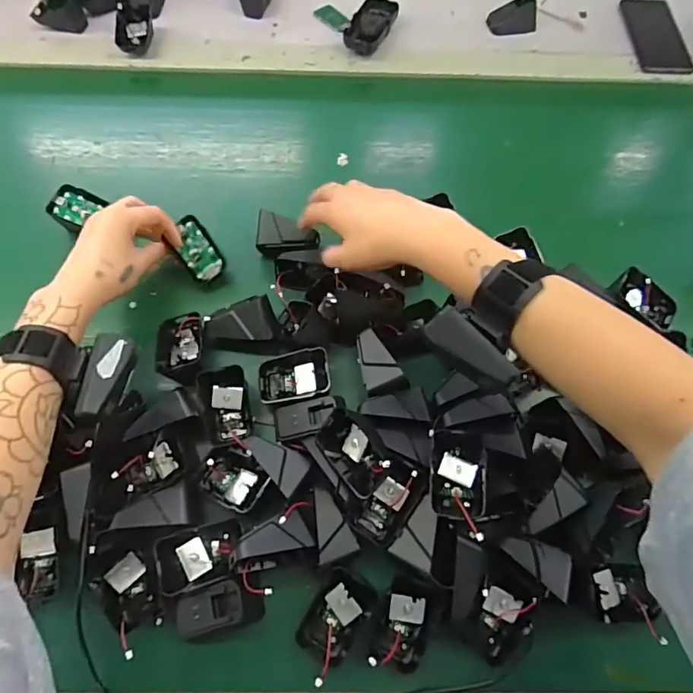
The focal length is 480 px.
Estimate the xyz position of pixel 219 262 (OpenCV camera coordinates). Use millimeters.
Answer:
(-136, -91, 515)

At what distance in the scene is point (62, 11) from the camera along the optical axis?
0.667 meters

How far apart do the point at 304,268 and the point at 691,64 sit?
0.634 metres

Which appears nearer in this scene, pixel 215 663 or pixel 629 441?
pixel 629 441

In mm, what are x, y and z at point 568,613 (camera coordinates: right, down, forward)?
(191, 228, 425)

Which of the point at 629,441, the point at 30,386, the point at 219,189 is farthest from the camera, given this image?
the point at 219,189

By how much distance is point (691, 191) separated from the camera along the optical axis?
0.663 metres

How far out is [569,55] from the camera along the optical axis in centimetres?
65.9

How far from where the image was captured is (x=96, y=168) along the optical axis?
1.931 feet

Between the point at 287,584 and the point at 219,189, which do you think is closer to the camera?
the point at 287,584

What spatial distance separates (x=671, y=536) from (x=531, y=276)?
171 mm

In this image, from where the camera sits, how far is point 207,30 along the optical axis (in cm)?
68.3

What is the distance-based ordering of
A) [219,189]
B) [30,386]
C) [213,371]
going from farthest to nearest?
[219,189] → [213,371] → [30,386]

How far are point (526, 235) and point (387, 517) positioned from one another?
0.324 metres

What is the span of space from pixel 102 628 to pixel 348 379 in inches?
11.26

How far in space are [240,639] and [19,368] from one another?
0.882 ft

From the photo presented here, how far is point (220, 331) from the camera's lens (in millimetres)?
465

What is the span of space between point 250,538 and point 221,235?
32.3cm

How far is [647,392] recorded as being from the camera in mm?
290

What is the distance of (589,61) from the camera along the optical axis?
65.2cm

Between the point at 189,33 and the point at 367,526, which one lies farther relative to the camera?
the point at 189,33

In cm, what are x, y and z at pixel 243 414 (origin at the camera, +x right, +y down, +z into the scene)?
(-9.6, 6.2, 45.3)

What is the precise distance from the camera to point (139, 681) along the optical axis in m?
0.387
